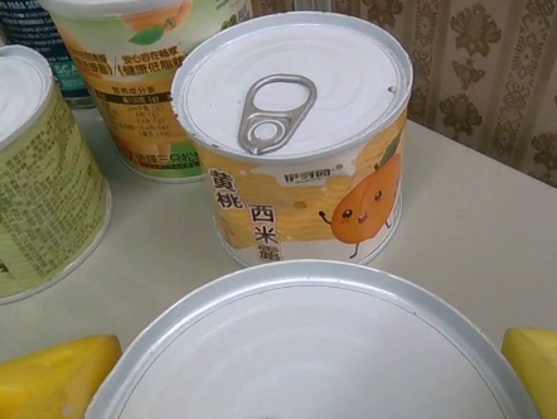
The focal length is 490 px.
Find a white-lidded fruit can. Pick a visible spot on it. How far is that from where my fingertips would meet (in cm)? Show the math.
Where the fingertips would meet: pixel (313, 358), depth ≈ 9.4 cm
White-lidded fruit can: pixel (290, 102), depth ≈ 14.6 cm
Forward = object depth − fingertip depth = 14.6 − 9.4 = 5.2 cm
Right of the fingertips ≈ -0.6 cm
Down from the fingertips ≈ -5.7 cm
Distance = √(forward² + right² + down²) = √(5.2² + (-0.6)² + (-5.7)²) = 7.7 cm
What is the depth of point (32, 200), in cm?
15.7
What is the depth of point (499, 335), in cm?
15.2
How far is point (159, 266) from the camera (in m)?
0.182
